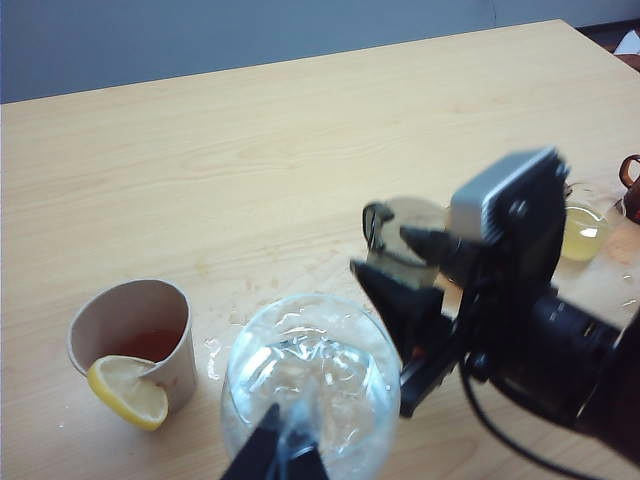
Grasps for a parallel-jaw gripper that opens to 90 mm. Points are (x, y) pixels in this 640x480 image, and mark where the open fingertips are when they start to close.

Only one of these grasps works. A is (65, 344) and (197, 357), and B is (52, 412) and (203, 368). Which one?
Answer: A

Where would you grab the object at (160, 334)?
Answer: [[65, 338], [196, 362]]

